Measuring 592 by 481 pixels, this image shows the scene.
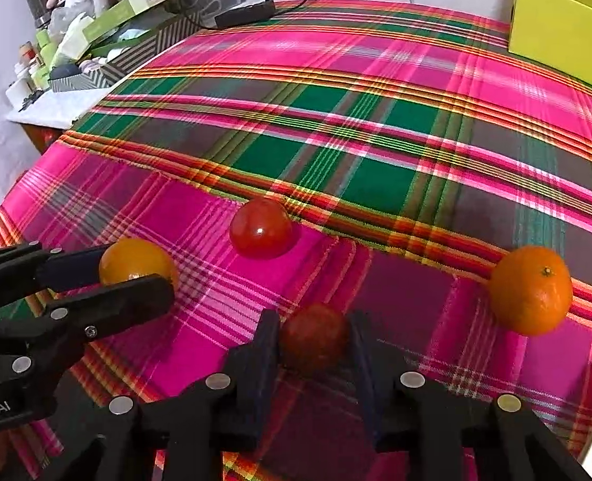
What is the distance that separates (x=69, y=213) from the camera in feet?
0.701

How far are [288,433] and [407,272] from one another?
0.084 meters

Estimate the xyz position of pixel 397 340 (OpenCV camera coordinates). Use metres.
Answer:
(0.040, 0.040, 0.121)

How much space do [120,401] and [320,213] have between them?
0.417 ft

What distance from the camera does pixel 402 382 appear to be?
0.076 m

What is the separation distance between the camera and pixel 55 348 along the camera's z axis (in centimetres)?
7.8

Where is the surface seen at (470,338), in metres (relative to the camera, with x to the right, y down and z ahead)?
(0.071, 0.040, 0.114)

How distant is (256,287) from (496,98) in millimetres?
236

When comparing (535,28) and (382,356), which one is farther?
(535,28)

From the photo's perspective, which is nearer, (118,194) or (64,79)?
(118,194)

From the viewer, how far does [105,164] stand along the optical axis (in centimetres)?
24.0

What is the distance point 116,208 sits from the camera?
0.202 meters

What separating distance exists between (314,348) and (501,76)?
295 mm

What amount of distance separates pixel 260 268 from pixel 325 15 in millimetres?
427

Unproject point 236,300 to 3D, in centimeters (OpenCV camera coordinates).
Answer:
(-2.7, 2.7, 14.4)

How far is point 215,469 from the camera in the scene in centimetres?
5.5

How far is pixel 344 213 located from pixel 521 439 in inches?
5.15

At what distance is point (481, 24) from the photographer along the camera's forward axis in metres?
0.333

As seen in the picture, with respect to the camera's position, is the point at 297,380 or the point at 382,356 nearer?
the point at 382,356

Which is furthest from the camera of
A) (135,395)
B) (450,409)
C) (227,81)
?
(227,81)

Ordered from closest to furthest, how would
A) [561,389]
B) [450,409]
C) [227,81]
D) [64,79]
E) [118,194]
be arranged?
[450,409] < [561,389] < [118,194] < [227,81] < [64,79]

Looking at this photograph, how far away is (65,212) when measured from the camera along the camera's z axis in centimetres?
21.6

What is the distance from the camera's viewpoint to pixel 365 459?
0.095 metres
